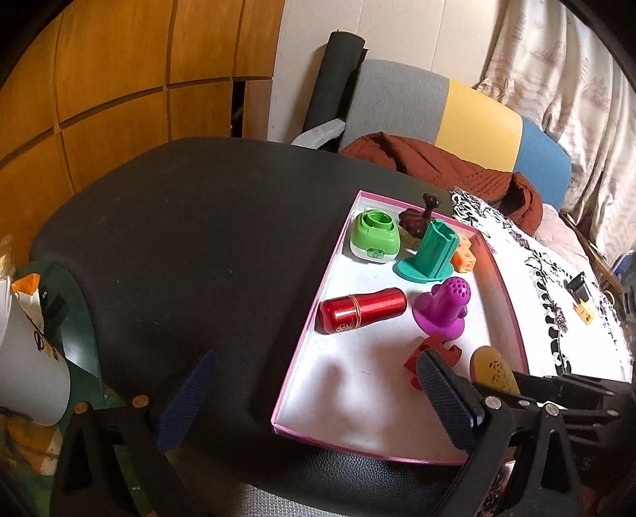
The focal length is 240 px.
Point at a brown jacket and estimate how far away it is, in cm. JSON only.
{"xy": [433, 163], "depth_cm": 66.0}
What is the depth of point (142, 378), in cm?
13.6
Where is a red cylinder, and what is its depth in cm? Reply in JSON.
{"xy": [361, 310], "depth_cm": 17.5}
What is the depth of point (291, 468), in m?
0.11
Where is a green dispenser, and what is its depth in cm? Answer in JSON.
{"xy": [375, 237], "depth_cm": 23.1}
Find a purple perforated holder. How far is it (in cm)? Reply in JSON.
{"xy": [444, 312], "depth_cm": 18.8}
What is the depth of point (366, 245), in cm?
23.4
